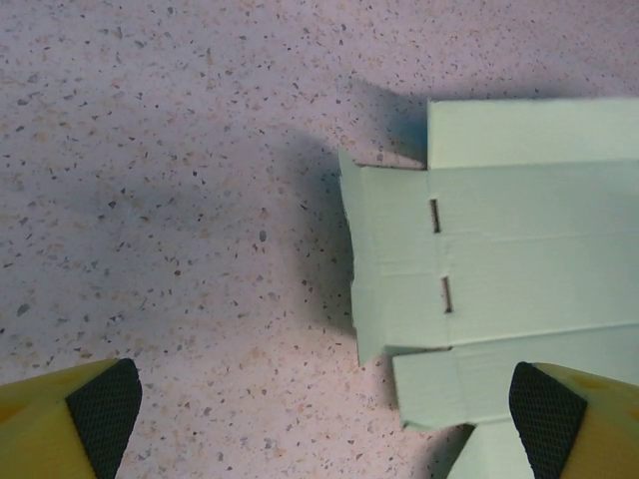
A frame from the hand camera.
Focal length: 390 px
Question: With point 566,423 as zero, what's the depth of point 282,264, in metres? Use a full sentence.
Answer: The depth of point 282,264 exceeds that of point 566,423 by 0.110 metres.

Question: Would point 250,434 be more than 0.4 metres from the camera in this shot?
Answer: no

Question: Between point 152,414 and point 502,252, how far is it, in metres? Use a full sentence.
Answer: The real-world distance between point 502,252 and point 152,414 is approximately 0.200 metres.

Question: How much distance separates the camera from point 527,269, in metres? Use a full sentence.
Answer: The photo places point 527,269 at a depth of 0.230 metres.

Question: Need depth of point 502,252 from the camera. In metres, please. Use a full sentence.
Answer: Judging by eye, point 502,252 is 0.229 metres from the camera.

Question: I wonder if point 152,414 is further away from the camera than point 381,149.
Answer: no

